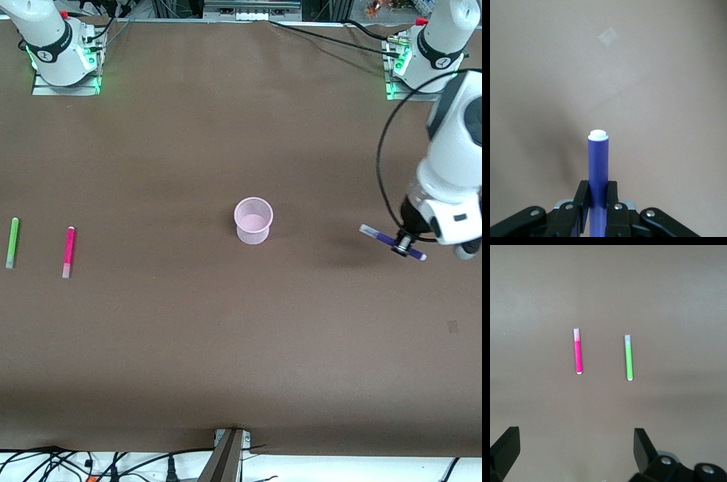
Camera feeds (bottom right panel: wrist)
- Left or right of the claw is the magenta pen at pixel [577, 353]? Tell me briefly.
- Left, no doubt.
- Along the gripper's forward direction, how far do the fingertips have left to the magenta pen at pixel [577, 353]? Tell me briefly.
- Around 418 mm forward.
